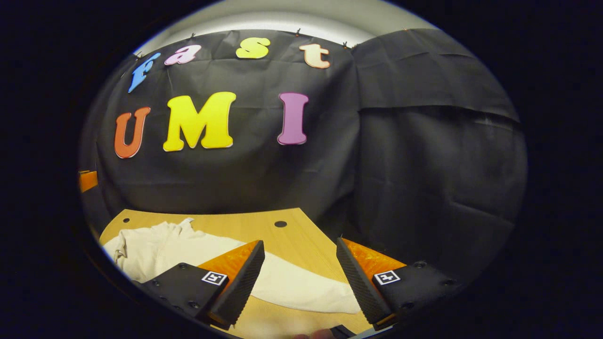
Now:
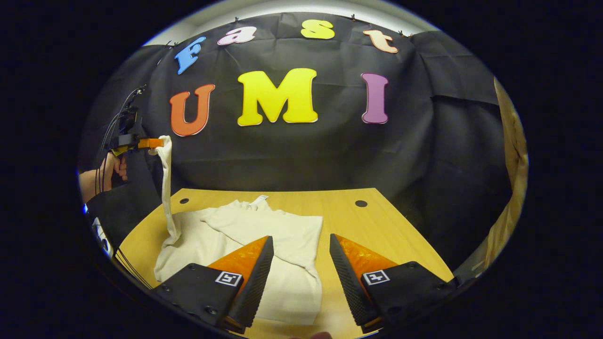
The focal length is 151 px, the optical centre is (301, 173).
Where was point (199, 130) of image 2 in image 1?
[134, 153]
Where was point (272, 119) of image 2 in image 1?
[192, 145]
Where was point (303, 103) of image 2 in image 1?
[219, 128]
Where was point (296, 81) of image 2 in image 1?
[216, 106]
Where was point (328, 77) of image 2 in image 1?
[247, 100]
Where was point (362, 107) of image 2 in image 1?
[278, 129]
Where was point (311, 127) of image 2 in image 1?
[227, 151]
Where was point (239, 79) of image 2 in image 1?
[168, 103]
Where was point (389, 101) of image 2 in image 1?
[310, 119]
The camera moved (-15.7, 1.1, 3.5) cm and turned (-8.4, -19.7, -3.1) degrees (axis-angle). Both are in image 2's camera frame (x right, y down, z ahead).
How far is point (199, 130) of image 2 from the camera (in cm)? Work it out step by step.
Same point in image 1: (134, 153)
Lens distortion: too large to triangulate
Depth ≈ 63.2 cm
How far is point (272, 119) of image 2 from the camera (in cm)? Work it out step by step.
Same point in image 1: (192, 145)
Lens distortion: too large to triangulate
Depth ≈ 63.9 cm
